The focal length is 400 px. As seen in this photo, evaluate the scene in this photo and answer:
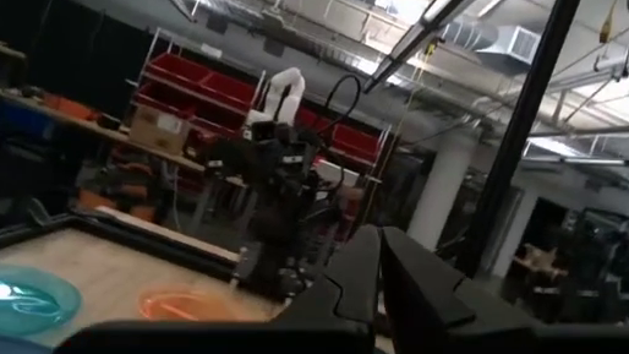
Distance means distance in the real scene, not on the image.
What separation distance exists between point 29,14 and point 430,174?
413.8 centimetres

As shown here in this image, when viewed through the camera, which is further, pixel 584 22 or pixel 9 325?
pixel 584 22

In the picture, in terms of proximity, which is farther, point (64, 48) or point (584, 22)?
point (64, 48)

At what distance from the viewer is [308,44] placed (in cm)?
447.0

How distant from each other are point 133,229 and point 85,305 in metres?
0.29

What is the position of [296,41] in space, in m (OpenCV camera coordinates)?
(-0.190, -1.518, 4.468)

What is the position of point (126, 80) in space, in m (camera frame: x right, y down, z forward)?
(-1.686, -0.872, 3.720)

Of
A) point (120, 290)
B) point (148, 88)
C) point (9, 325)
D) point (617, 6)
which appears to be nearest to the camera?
point (9, 325)

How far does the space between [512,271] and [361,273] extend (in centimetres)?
463.7

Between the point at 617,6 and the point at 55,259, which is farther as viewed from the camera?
the point at 617,6

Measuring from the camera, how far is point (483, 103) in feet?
13.91

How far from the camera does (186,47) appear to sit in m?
4.36

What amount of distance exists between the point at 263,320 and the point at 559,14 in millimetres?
778

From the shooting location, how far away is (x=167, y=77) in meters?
3.40

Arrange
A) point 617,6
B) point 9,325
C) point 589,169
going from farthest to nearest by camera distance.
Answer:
point 589,169 → point 617,6 → point 9,325

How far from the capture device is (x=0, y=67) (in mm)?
3359

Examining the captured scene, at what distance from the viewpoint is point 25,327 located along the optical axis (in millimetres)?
432

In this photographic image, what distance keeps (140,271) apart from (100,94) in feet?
11.58

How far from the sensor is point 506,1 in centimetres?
310.1

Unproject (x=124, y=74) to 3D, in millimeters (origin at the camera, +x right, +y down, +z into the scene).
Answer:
(-1708, -928, 3720)

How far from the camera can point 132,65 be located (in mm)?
3734

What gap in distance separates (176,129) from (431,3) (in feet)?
7.26

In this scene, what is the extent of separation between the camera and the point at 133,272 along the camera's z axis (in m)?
0.67
